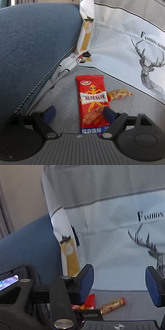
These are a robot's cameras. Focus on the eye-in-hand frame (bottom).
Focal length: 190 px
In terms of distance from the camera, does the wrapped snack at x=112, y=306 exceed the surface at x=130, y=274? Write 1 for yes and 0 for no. 0
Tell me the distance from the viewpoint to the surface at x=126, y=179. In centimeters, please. 51.0
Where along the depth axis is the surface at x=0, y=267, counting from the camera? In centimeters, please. 35.4
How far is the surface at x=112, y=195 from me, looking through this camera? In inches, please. 20.9
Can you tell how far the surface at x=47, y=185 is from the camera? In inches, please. 21.7
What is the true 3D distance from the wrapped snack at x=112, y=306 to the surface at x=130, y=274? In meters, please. 0.133
